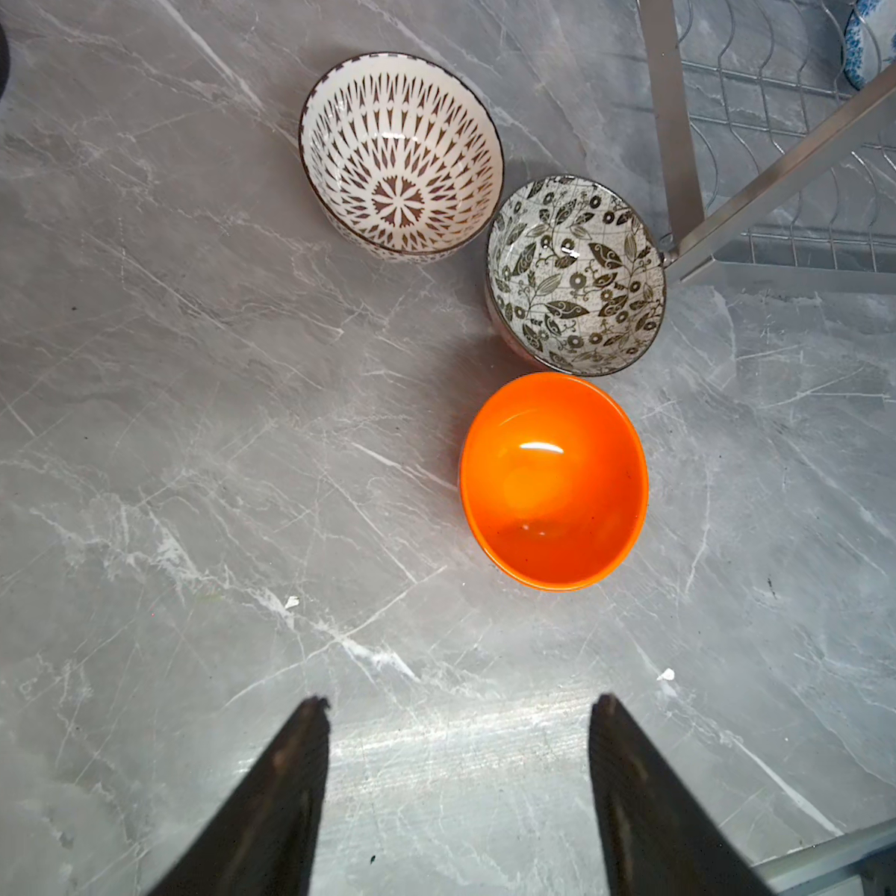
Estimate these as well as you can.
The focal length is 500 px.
Tell me the end-effector-frame translation to the black-and-white leaf bowl at (578,274). Measure in mm.
Right: 79mm; up: 28mm; forward: 292mm.
Can you confirm the jaws are lined up with the orange bowl at (552,481) to within 50mm? Write 1 for yes and 0 for no.
0
Distance the end effector must still advance to draw even with the orange bowl at (552,481), in mm?
206mm.
fingertips to the white lattice bowl at (399,151) under 500mm? Write 1 for yes and 0 for no.
1
